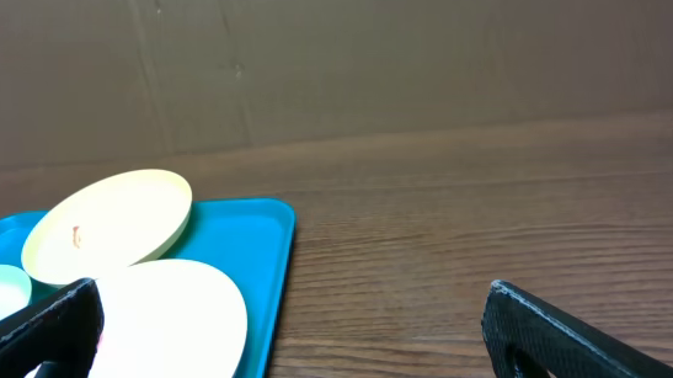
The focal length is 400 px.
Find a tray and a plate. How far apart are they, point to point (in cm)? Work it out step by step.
Tray: pixel (238, 237), depth: about 42.9 cm
Plate: pixel (112, 228), depth: about 46.6 cm
Offset in the image plane: about 15.2 cm
Depth offset = 46.6 - 42.9 = 3.7 cm
Straight-line distance = sqrt(offset in the image plane^2 + depth offset^2) = sqrt(15.2^2 + 3.7^2) = 15.6 cm
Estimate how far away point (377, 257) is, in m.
0.369
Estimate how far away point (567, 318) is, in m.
0.072
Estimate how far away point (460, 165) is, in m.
0.490
